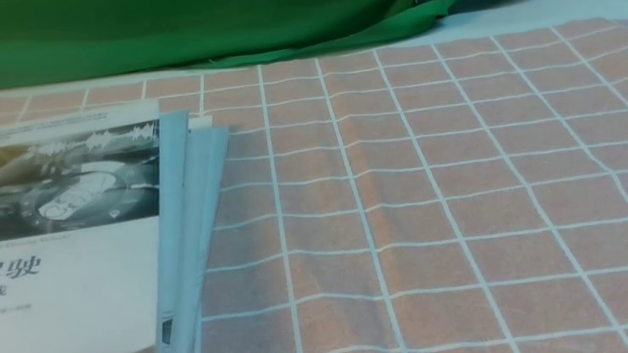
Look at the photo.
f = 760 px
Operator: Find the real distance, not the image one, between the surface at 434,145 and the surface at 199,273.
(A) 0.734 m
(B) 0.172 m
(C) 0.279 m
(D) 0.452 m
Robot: B
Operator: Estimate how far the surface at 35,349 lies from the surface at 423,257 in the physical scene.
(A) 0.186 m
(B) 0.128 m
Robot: A
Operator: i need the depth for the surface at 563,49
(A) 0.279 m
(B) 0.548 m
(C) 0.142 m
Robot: B
